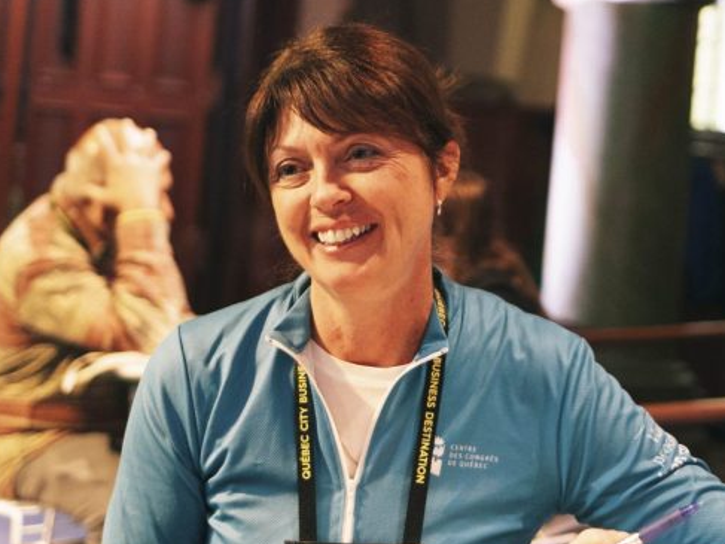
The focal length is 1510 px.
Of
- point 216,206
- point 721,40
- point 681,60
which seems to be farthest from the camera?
point 721,40

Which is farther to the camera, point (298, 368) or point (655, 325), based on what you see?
point (655, 325)

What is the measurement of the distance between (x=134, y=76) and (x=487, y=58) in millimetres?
2607

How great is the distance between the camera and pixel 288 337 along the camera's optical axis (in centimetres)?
198

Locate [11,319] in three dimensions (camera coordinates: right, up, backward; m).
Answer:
(-0.91, -0.12, -3.85)

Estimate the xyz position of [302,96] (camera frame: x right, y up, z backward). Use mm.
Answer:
(-79, 234, -2008)

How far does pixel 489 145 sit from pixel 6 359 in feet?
20.3

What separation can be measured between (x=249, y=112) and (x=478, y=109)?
24.9ft

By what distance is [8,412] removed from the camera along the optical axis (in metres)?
3.84

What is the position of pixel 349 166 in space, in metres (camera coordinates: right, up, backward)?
(-0.02, 0.14, -2.04)

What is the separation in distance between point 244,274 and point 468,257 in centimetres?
452

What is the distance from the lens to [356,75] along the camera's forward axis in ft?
6.55

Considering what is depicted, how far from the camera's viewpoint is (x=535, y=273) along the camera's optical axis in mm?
9923

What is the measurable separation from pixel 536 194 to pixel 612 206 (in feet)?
8.42

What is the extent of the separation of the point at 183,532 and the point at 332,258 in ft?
1.35

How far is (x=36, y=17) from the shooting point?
1063 cm

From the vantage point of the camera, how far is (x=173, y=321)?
4015 millimetres

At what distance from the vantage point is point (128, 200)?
4034 mm

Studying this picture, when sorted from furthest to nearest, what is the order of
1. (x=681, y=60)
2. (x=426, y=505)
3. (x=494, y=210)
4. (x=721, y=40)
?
1. (x=721, y=40)
2. (x=681, y=60)
3. (x=494, y=210)
4. (x=426, y=505)

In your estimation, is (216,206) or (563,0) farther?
(216,206)

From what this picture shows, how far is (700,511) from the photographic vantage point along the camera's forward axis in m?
1.94

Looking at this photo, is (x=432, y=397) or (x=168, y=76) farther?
(x=168, y=76)

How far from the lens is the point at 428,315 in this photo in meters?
2.06
